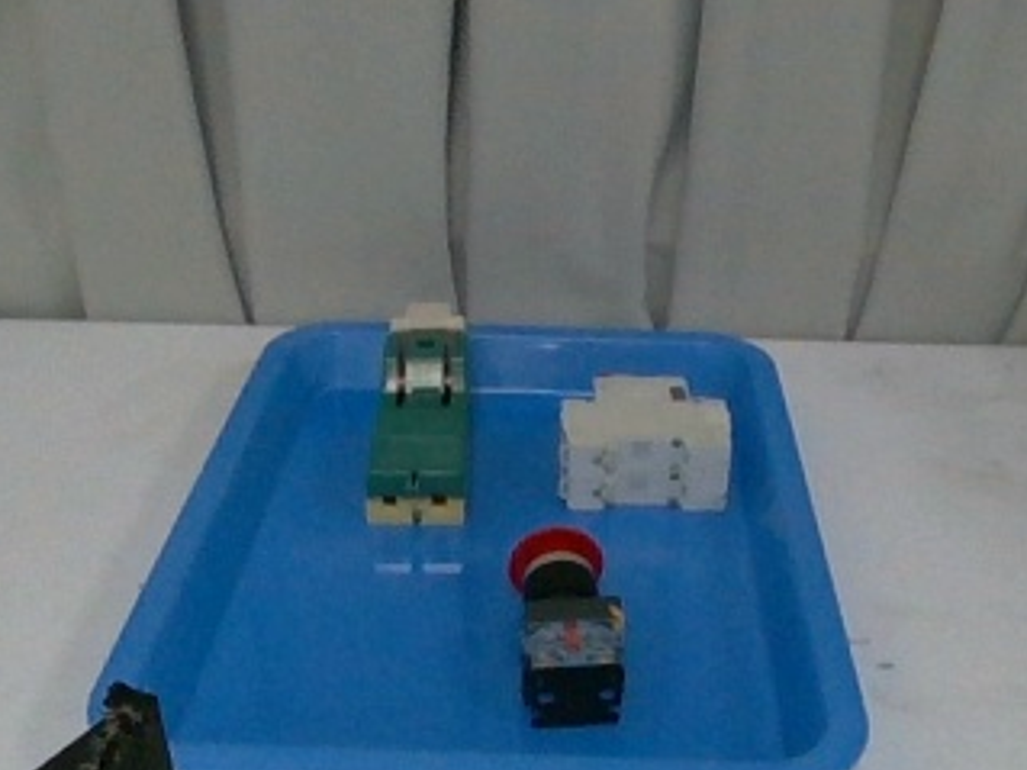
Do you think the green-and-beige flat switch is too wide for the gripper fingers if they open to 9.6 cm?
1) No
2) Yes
1
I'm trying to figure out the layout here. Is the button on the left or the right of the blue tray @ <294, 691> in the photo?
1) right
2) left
1
